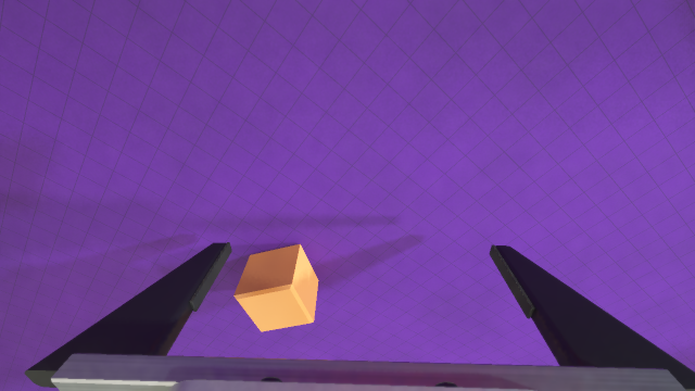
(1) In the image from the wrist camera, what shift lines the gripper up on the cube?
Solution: Depth aside, aligning with the cube needs a move of 3 cm left and 2 cm down.
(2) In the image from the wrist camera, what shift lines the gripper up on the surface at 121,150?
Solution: Depth aside, aligning with the surface at 121,150 needs a move of 9 cm left and 3 cm up.
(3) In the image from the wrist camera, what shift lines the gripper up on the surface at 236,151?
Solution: Depth aside, aligning with the surface at 236,151 needs a move of 5 cm left and 3 cm up.
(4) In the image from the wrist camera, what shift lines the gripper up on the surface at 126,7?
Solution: Depth aside, aligning with the surface at 126,7 needs a move of 7 cm left and 8 cm up.
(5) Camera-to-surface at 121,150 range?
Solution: In this image, the depth of the surface at 121,150 is roughly 11 cm.
